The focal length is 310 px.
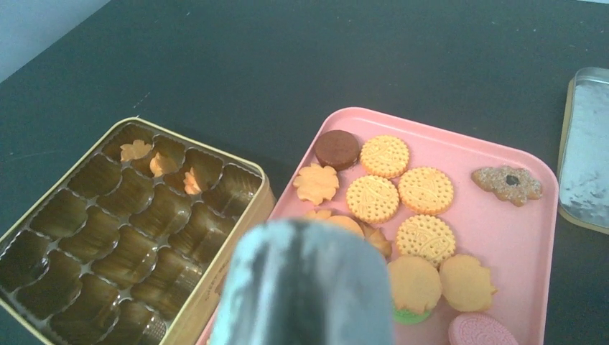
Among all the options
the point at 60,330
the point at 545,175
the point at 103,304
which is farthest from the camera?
the point at 545,175

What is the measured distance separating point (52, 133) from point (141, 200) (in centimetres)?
21.0

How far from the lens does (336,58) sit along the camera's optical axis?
0.407 m

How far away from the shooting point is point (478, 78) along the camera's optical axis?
0.357 meters

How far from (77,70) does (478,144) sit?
0.557 metres

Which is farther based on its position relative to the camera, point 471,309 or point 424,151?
point 424,151

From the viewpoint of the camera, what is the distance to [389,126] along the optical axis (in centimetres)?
33.0

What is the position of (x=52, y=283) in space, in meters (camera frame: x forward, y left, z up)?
(0.254, 0.205, -0.091)

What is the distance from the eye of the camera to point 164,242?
0.242 metres

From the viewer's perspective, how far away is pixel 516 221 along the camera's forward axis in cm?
26.3

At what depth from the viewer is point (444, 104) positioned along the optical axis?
34.3cm

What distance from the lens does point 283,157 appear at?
0.333 m

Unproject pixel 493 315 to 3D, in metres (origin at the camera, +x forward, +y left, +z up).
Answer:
(0.227, -0.142, -0.105)

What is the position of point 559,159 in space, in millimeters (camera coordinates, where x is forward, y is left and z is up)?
(288, -241, 13)

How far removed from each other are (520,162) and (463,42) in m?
0.190

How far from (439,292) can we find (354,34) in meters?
0.348

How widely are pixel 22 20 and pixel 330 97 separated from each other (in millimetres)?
575

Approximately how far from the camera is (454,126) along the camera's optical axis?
326 mm

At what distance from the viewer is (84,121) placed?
15.99 inches

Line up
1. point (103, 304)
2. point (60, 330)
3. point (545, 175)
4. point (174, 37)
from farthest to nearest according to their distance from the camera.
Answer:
1. point (174, 37)
2. point (545, 175)
3. point (103, 304)
4. point (60, 330)

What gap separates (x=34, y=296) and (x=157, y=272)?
96mm

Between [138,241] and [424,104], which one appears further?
[424,104]

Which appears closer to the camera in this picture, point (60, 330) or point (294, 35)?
point (60, 330)
